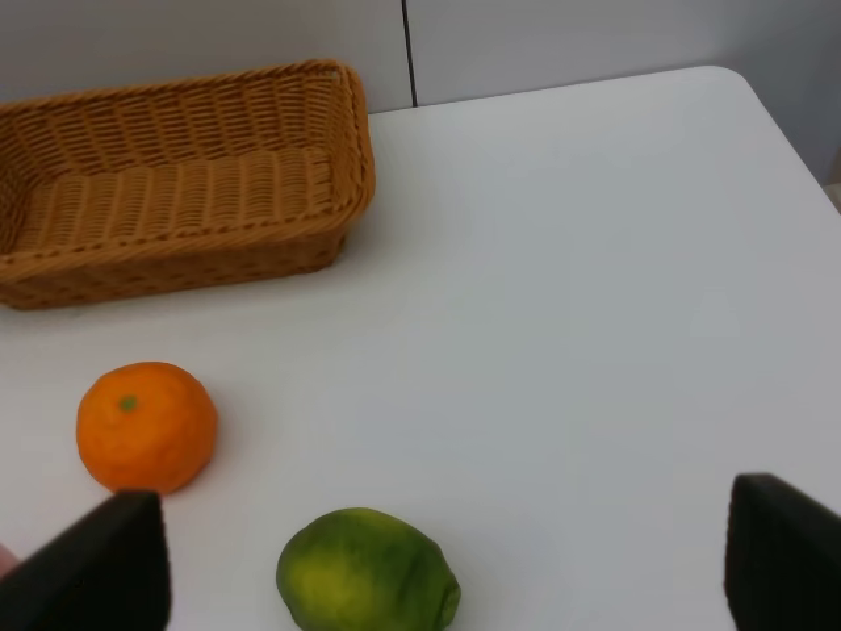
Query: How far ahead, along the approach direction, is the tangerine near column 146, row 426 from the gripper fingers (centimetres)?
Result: 25.8 cm along the approach axis.
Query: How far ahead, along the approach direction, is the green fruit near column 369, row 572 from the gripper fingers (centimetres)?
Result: 16.6 cm along the approach axis.
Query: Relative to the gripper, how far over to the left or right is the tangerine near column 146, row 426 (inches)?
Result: Should be 5.6 in to the left.
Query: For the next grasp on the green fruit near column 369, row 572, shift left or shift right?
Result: My answer: left.
